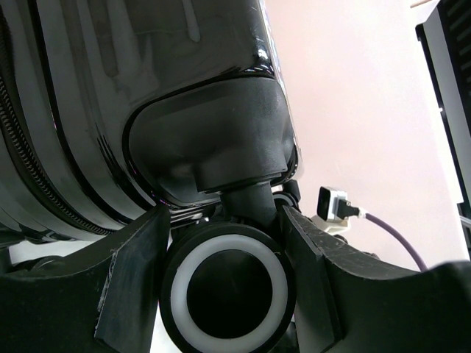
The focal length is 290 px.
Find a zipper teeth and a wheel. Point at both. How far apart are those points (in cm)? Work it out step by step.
Zipper teeth: at (15, 135), depth ≈ 15.1 cm
Wheel: at (228, 296), depth ≈ 10.2 cm
Difference in the image plane ≈ 13.1 cm
Depth difference = 15.1 - 10.2 = 4.9 cm
Total distance = √(difference in the image plane² + depth difference²) = √(13.1² + 4.9²) = 14.0 cm
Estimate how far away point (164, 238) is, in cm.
12.6
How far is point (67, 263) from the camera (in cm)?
7.5
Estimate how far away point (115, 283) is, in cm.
7.7
